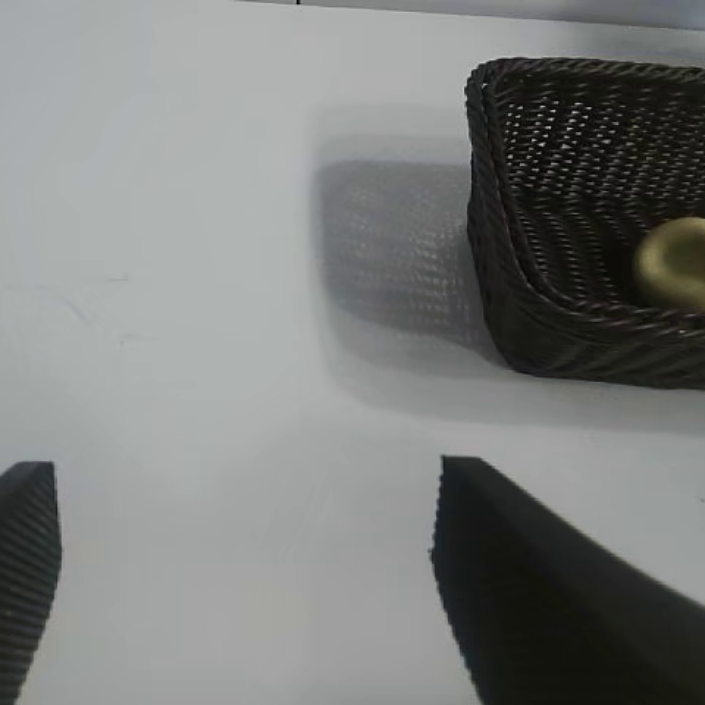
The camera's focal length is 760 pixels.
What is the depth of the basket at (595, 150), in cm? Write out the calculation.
True span: about 19.3 cm
Opposite edges: (590, 60), (590, 379)
Span in pixels = 379 - 60 = 319 px
Distance from the camera = focal length * true span / span in pixels = 760 * 19.3 / 319 = 46.0 cm
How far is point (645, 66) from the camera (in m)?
0.462
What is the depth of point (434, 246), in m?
0.495
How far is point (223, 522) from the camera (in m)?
0.369
